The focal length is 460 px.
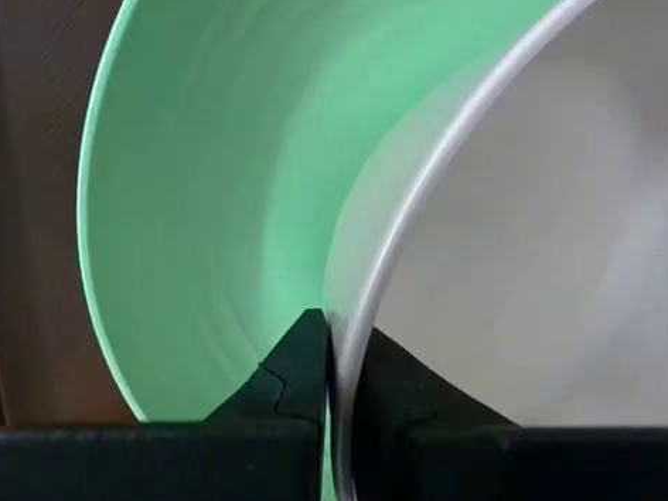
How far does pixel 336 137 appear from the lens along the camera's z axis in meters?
0.15

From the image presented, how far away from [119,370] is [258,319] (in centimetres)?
5.1

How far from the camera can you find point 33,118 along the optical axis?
0.13 metres

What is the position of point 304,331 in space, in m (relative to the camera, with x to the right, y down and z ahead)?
(-0.006, 0.016, 0.091)

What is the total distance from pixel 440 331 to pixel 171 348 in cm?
9.2

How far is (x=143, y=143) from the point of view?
113mm

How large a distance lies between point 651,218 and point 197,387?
0.526 ft

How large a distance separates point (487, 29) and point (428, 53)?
0.063 feet

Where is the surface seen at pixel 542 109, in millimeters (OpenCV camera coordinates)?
(61, -41, 140)

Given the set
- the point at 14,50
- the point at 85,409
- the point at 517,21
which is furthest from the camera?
the point at 85,409

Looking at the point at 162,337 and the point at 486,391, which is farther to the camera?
the point at 486,391

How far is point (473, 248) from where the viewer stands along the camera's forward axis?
16.1 cm

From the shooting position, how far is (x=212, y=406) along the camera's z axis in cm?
14.8

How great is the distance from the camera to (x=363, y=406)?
0.08 meters

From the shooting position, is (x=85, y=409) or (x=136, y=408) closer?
(x=136, y=408)

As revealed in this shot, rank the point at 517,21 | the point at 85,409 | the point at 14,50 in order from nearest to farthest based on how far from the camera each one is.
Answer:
the point at 14,50, the point at 517,21, the point at 85,409

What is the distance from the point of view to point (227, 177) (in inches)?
5.44

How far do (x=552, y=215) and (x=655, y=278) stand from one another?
4.2 cm

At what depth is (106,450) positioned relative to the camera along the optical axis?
32 mm

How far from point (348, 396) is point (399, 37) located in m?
0.11

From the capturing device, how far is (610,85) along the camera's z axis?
0.14m

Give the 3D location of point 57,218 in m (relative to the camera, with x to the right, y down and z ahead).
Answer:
(-0.089, -0.010, 0.140)

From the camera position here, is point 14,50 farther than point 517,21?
No
